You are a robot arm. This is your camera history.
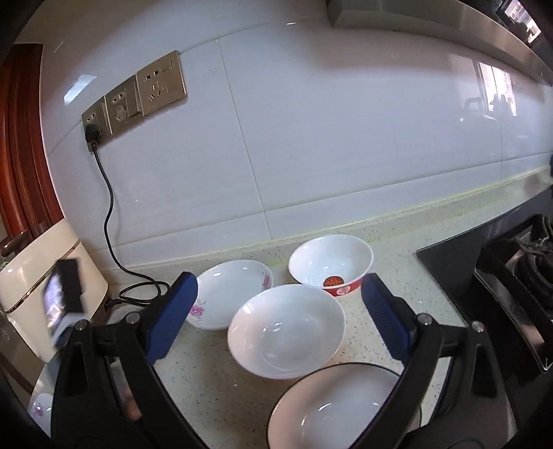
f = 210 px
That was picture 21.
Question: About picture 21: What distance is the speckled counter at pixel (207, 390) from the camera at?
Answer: 17.1cm.

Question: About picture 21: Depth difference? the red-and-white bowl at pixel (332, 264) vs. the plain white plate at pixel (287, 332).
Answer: 8.0cm.

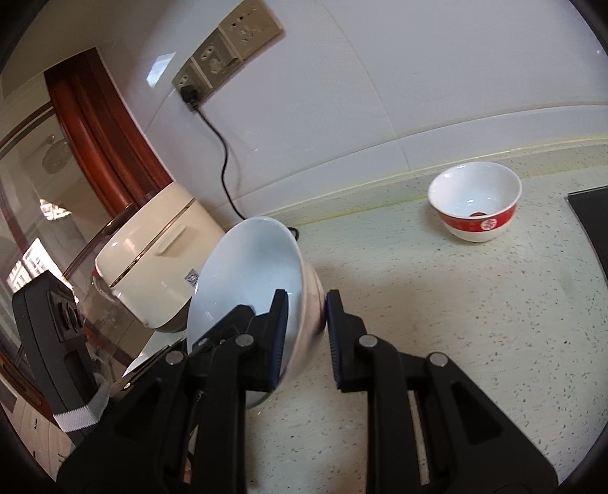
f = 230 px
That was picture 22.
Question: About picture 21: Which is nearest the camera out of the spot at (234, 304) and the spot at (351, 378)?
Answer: The spot at (351, 378).

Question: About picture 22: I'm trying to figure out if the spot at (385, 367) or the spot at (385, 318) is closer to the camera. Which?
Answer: The spot at (385, 367).

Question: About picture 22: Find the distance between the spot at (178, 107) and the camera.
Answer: 38.0cm.

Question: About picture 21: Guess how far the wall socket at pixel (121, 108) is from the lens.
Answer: 26.7cm.

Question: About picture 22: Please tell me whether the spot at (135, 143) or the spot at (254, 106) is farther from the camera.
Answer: The spot at (135, 143).

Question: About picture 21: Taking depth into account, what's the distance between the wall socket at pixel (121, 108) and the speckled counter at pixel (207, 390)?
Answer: 45.7cm.

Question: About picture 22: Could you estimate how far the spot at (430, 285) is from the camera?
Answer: 20.3cm.

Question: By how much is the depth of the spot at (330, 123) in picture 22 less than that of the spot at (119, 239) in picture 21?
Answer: 6.7cm.

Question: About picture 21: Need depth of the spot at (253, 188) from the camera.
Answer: 34.1cm.

